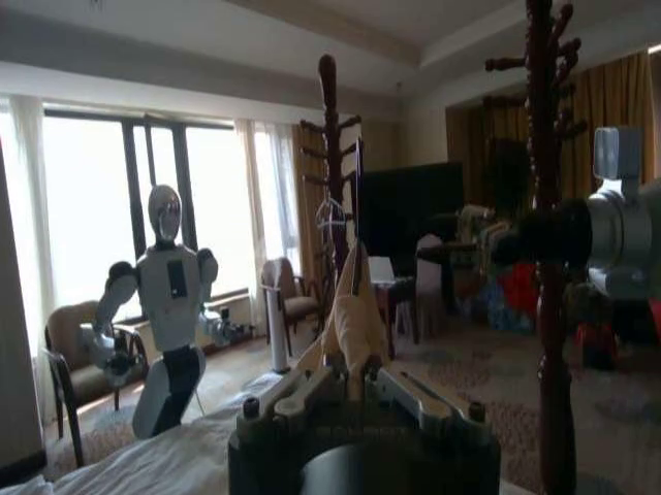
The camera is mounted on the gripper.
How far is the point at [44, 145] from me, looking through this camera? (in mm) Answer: 3330 millimetres from the camera.
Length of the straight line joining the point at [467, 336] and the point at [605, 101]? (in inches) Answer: My estimate is 105.3 inches.
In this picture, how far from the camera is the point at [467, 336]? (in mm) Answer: It's roughly 4072 millimetres from the lens.
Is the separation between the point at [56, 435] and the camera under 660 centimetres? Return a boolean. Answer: true
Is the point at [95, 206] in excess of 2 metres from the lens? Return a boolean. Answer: true
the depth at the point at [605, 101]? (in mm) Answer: The depth is 4004 millimetres.
